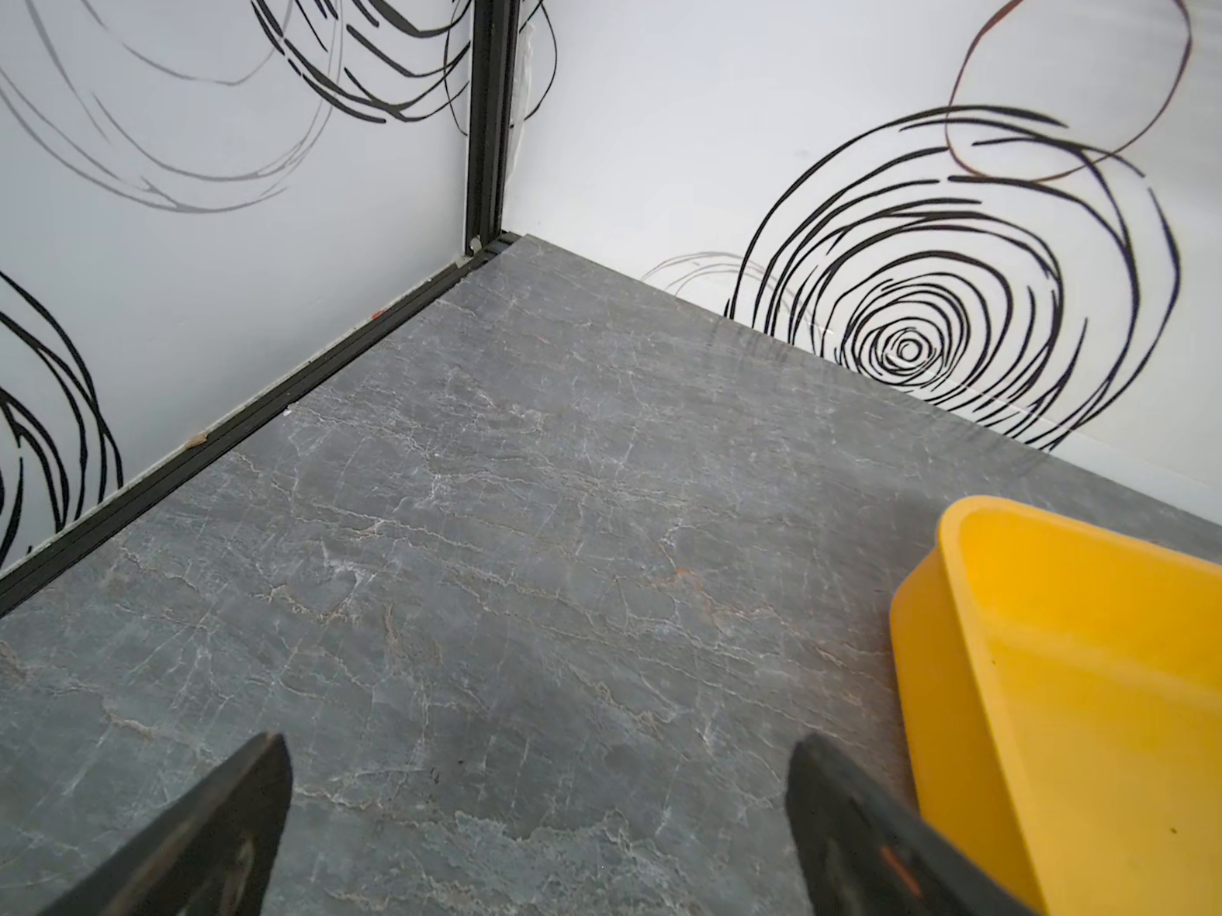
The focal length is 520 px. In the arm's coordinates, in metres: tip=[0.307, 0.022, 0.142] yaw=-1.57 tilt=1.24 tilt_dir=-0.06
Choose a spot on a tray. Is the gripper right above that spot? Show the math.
Tray: pixel (1088, 711)
Spot straight below the gripper: (474, 872)
Offset right in the image ≈ 0.315 m
Offset up in the image ≈ 0.068 m
Image right, in the arm's axes = (cos(yaw), sin(yaw)) = (cos(-1.57), sin(-1.57)) = (0.001, -1.000)
Image up, in the arm's axes = (-sin(yaw), cos(yaw)) = (1.000, 0.001)
Move = offset right · image right + offset up · image up = 0.315 · (0.001, -1.000) + 0.068 · (1.000, 0.001) = (0.068, -0.315) m
Target = tip + move = (0.307, 0.022) + (0.068, -0.315) = (0.375, -0.293) m
Distance to move = √(0.068² + (-0.315)²) = 0.322 m
Lined up (within 0.02 m)? 0.322 ≥ 0.02, so no
